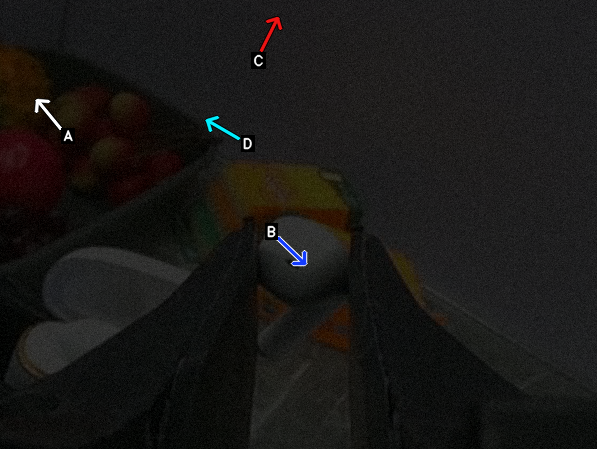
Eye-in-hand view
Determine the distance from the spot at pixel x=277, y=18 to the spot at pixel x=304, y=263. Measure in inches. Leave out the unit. 28.9
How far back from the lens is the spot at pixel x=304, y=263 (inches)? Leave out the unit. 5.7
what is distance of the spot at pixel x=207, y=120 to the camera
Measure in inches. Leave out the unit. 36.9
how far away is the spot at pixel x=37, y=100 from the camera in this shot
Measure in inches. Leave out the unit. 30.2
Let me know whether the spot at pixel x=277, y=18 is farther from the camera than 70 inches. No.
